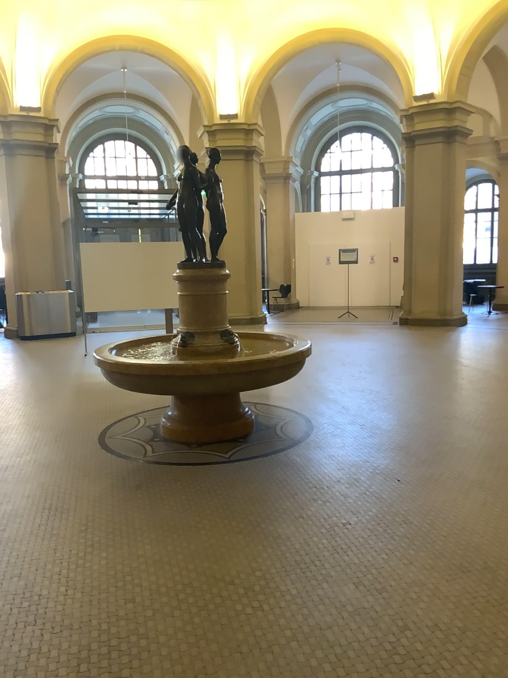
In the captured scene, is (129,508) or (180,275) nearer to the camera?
(129,508)

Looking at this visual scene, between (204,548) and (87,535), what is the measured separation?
0.70 metres

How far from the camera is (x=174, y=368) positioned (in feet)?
14.5

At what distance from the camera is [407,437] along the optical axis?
470 cm

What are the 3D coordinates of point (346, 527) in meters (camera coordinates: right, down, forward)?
(0.54, 1.12, 3.23)

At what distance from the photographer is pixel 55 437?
498 centimetres

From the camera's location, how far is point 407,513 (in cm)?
336

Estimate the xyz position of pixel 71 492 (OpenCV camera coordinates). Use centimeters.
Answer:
(-123, 109, 379)

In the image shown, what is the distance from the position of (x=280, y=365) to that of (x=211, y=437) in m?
0.86

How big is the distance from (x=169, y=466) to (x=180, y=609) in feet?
5.86

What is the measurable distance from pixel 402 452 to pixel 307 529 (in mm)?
1442

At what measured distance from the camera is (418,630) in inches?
91.6

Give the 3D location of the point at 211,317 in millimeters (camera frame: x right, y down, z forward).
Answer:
(-364, -121, 4957)

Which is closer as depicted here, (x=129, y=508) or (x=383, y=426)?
(x=129, y=508)

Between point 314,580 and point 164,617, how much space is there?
2.40 ft

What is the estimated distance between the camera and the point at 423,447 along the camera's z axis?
175 inches

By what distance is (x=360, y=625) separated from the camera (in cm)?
237

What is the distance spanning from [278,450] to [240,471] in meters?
0.52

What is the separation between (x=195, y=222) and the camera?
16.1ft

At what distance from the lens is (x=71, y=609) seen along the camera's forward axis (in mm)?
2529
